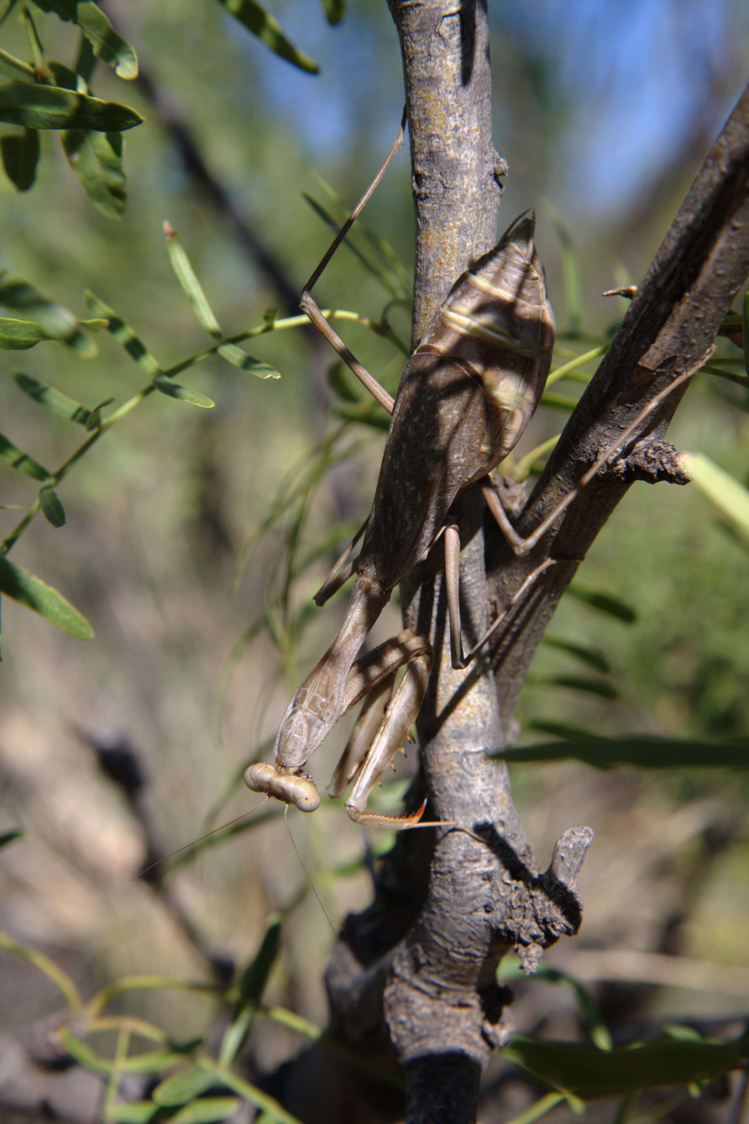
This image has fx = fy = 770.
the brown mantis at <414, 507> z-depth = 66 millimeters
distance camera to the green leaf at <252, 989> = 83 millimeters
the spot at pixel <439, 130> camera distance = 54 millimeters
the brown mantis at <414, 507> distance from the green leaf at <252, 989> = 56 millimeters
